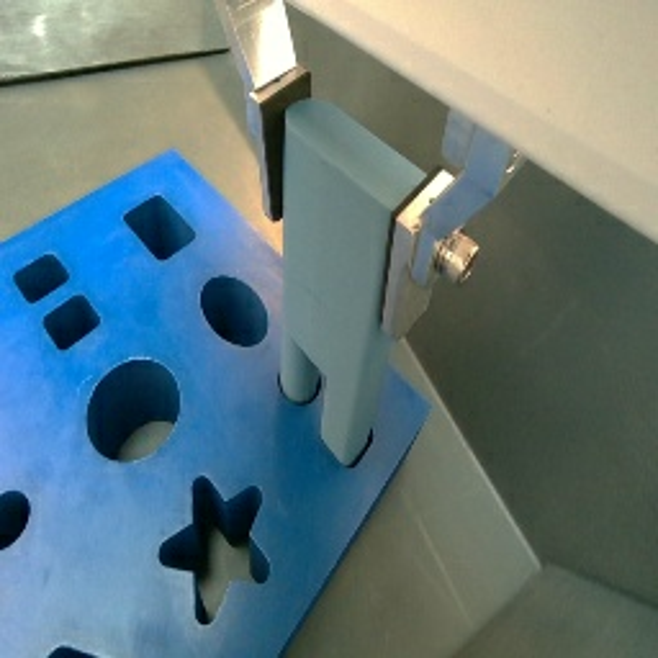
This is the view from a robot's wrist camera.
**Locate any slab with one point.**
column 335, row 235

**Measure the straight-line distance from the point at column 566, row 55 to the star seen at column 217, row 533. In centimeters, please.**
21.2 cm.

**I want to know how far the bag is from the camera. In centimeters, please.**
No bag in this image.

**Locate the board with one point.**
column 284, row 492

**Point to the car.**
Not in this picture.

